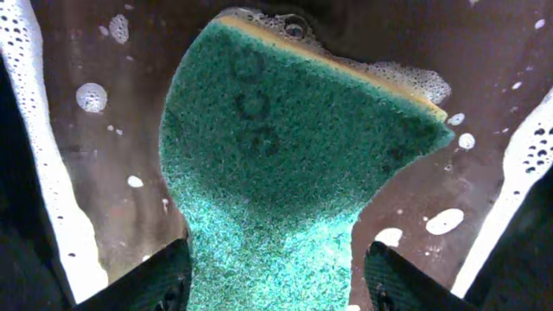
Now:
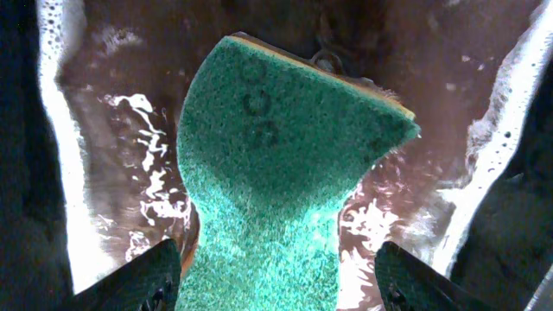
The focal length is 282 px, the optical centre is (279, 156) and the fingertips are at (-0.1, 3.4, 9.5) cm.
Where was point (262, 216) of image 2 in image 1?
[260, 228]
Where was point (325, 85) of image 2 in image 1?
[337, 84]
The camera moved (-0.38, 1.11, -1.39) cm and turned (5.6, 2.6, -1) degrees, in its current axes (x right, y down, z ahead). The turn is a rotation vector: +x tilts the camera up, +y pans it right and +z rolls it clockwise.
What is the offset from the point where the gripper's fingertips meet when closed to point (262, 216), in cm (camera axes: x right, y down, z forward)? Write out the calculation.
In image 1: (260, 228)
Lens distortion: small
With the camera's turn undone = (260, 228) rotated by (-5.6, -2.6, 1) degrees = (245, 258)
Parallax in y = 258 − 216 = 42 px
Pixels from centre = 258 − 156 = 102 px
Depth = (focal length × move down − pixels from centre × move ahead) ÷ parallax = (282 × 1.11 − 102 × (-1.39)) ÷ 42 = (313.02 − (-141.78)) ÷ 42 = 454.8 ÷ 42 = 10.8 cm
Right of the camera = (x − centre x) × depth ÷ focal length = (262 − 279) × 10.8 ÷ 282 = -0.7 cm
Down from the camera = (y − centre y) × depth ÷ focal length = (216 − 156) × 10.8 ÷ 282 = 2.3 cm
Offset = (right, down, depth) − fingertips = (-0.7, 2.3, 10.8) − (-0.1, 3.4, 9.5) = (-0.6, -1.1, 1.3) cm
Would closing now pinch that exact spot? no
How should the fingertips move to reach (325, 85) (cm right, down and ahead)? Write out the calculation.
In image 1: (337, 84)
Lens distortion: small
With the camera's turn undone = (337, 84) rotated by (-5.6, -2.6, 1) degrees = (324, 114)
Parallax in y = 114 − 85 = 29 px
Pixels from centre = 114 − 156 = -42 px
Depth = (focal length × move down − pixels from centre × move ahead) ÷ parallax = (282 × 1.11 − (-42) × (-1.39)) ÷ 29 = (313.02 − 58.38) ÷ 29 = 254.64 ÷ 29 = 8.8 cm
Right of the camera = (x − centre x) × depth ÷ focal length = (325 − 279) × 8.8 ÷ 282 = 1.4 cm
Down from the camera = (y − centre y) × depth ÷ focal length = (85 − 156) × 8.8 ÷ 282 = -2.2 cm
Offset = (right, down, depth) − fingertips = (1.4, -2.2, 8.8) − (-0.1, 3.4, 9.5) = (1.5, -5.6, -0.7) cm
Would closing now pinch that exact spot? no
